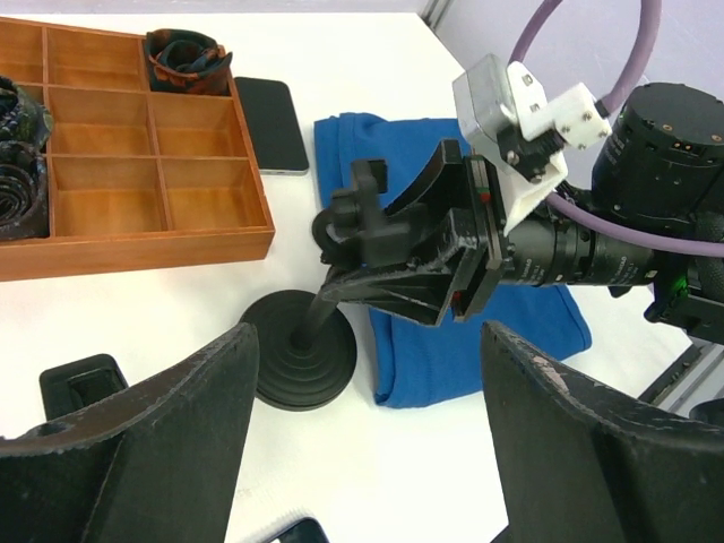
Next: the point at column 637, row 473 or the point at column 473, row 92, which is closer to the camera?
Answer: The point at column 637, row 473
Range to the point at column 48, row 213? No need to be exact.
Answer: Approx. 37 centimetres
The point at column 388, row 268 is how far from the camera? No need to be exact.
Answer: Approx. 29 centimetres
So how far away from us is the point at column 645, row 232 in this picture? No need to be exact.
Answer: Approx. 26 centimetres
